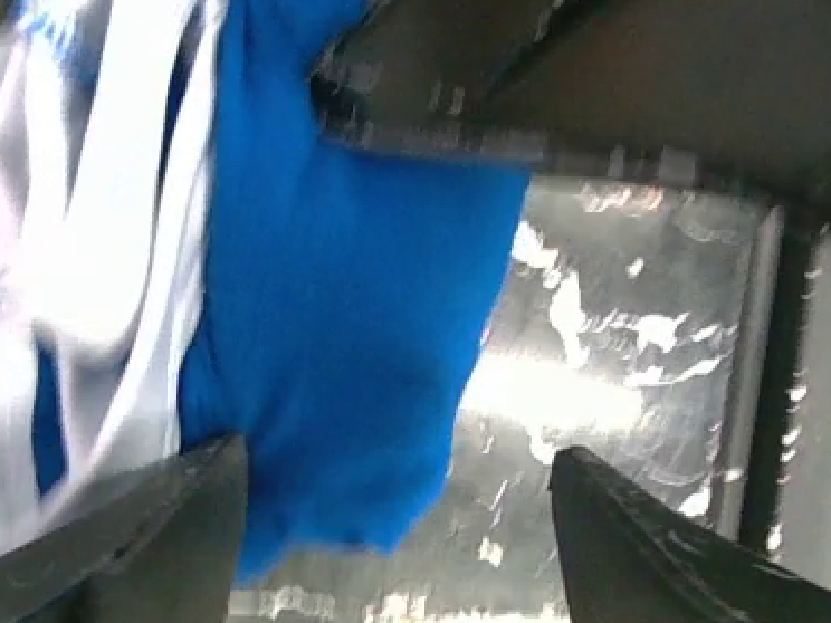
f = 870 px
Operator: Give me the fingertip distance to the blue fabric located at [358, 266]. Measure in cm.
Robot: About 3.5 cm straight-line.
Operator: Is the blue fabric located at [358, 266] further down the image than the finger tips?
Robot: No.
